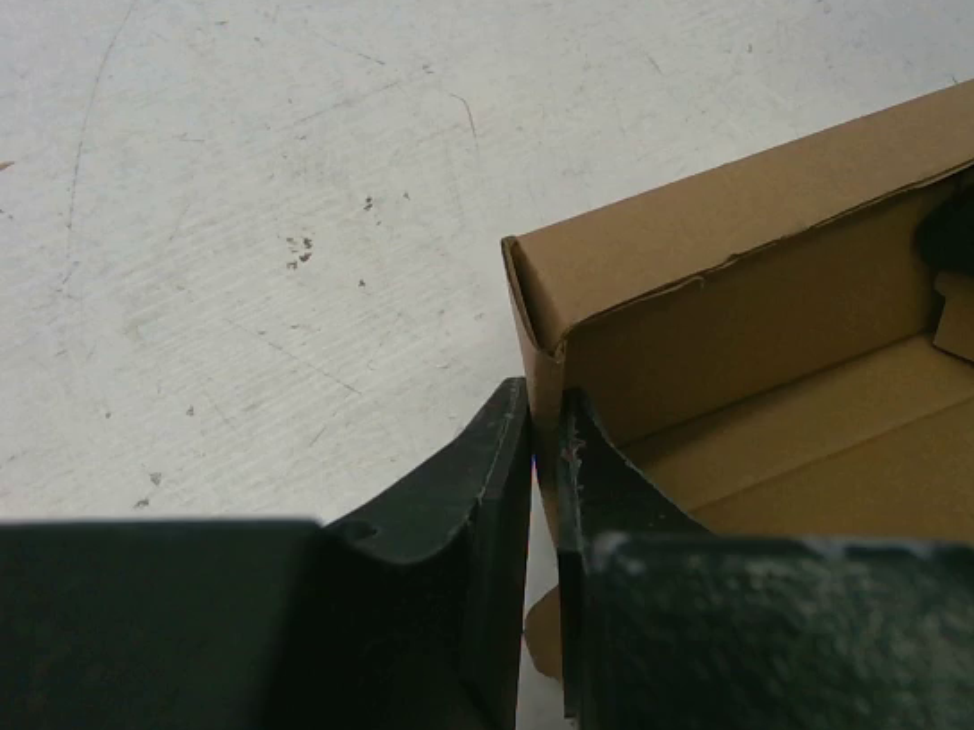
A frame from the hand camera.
finger-to-brown cardboard paper box at pixel x=758, y=330 gap: 0.06 m.
